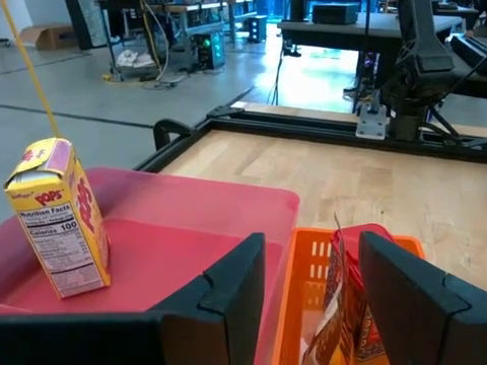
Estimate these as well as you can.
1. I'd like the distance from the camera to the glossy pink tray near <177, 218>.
39.1 cm
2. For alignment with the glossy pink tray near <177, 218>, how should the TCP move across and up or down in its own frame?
13.3 cm left, then 11.5 cm down
